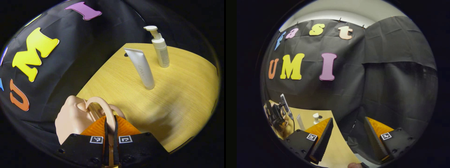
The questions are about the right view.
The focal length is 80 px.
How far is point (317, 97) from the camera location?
0.851 m

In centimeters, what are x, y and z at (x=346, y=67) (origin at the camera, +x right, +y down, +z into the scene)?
(9.6, -22.6, 89.9)

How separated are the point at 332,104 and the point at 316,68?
518 millimetres

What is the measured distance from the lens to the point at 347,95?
3.049 ft

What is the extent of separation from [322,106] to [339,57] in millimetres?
681

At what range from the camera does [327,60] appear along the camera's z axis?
2.704 feet

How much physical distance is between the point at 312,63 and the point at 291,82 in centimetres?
33.9

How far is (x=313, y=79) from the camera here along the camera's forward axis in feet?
2.683

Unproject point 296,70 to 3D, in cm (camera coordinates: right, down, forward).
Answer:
(-46.8, -17.4, 76.6)

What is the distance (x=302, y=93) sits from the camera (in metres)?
0.806

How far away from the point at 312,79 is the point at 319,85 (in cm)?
11.5

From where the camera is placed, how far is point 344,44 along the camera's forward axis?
0.853m

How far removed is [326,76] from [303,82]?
0.269 metres

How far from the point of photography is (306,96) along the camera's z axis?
2.700 feet

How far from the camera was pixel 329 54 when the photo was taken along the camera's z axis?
822 mm

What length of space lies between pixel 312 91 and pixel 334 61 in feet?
1.481

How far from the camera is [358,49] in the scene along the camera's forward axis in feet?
3.032

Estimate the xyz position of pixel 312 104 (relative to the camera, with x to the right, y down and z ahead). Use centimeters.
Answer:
(-30.6, 26.3, 84.4)
